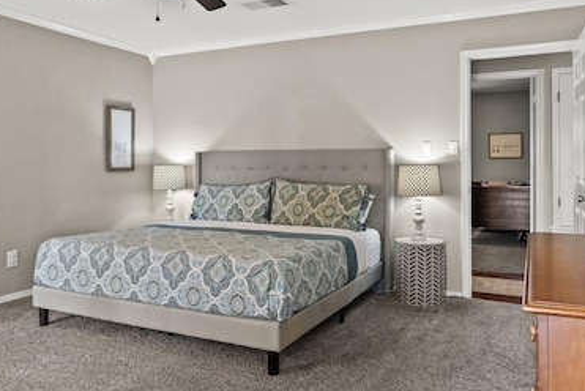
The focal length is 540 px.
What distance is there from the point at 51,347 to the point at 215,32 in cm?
317

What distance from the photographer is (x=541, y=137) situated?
5.83 m

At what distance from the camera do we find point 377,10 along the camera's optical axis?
445cm

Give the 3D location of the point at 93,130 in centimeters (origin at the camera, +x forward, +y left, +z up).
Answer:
(523, 195, 65)

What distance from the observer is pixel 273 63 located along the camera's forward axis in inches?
211

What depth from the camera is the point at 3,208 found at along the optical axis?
4402 mm

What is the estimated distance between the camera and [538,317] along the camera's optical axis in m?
1.19

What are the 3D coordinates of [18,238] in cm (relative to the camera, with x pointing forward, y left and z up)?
(454, 232, -36)

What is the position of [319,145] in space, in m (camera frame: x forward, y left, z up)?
(5.21, -0.25, 0.49)

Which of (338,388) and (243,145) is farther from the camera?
(243,145)

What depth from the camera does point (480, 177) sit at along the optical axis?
28.2 feet

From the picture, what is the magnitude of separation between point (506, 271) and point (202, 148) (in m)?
3.44

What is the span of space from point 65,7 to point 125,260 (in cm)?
228

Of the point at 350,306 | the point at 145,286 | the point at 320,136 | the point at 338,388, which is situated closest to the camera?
the point at 338,388

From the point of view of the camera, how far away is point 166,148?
235 inches

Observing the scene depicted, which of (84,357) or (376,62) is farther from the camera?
(376,62)

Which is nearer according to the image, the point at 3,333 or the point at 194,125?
the point at 3,333

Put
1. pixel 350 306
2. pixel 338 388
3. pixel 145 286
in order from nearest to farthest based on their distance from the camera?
pixel 338 388
pixel 145 286
pixel 350 306

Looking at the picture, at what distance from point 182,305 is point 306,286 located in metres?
0.75

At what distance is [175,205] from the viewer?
234 inches

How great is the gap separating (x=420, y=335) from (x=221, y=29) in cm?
323

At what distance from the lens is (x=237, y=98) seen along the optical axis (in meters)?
5.57

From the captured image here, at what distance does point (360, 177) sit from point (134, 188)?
2481mm
